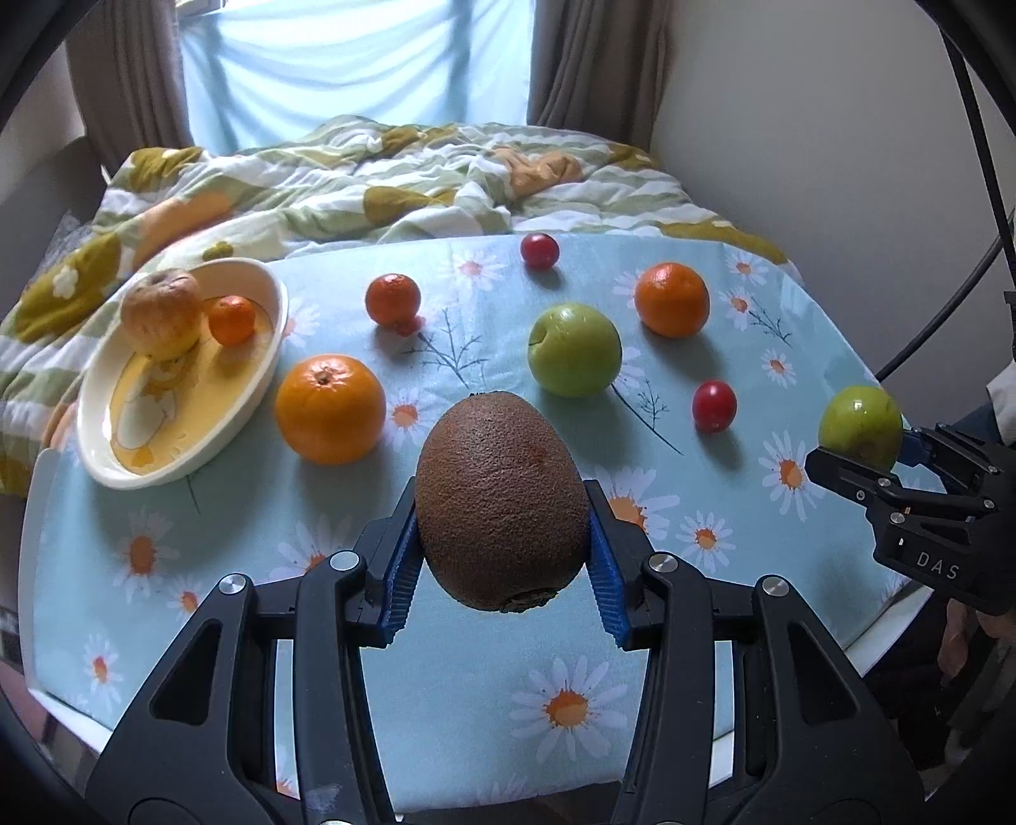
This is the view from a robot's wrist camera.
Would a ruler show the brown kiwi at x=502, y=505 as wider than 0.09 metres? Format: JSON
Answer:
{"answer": false}
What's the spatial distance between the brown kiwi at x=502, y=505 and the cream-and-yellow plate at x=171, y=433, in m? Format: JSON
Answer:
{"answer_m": 0.24}
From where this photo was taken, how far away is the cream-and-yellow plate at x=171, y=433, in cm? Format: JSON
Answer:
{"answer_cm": 19}
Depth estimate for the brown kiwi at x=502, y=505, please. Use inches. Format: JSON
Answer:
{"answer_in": 4}
